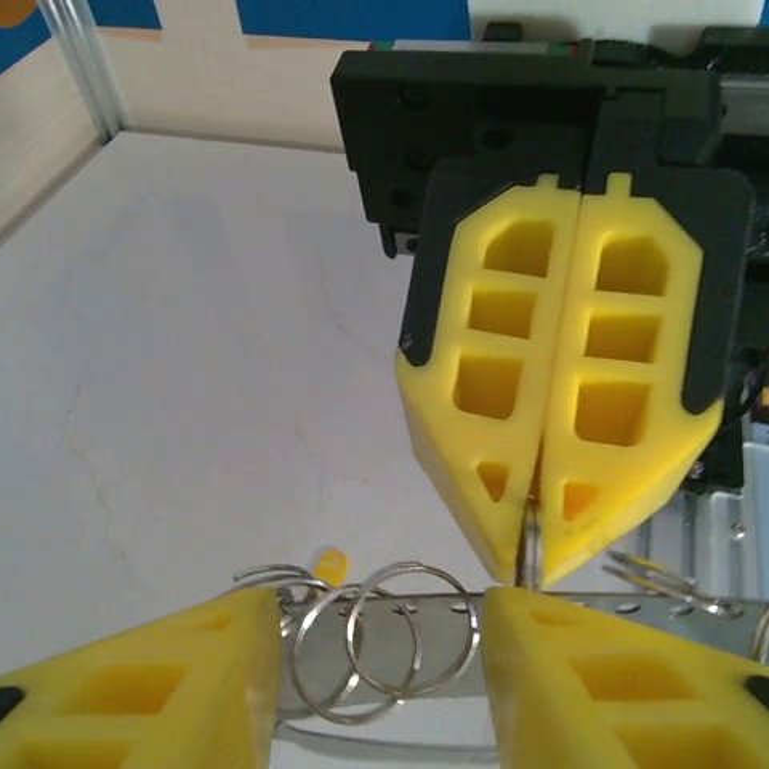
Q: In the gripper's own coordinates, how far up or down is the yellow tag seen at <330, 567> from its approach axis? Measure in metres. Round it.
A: Down by 0.24 m
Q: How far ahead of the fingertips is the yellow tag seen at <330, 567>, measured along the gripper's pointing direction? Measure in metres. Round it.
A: 0.28 m
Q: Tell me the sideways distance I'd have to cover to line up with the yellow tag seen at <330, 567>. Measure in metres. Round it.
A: Left by 0.03 m
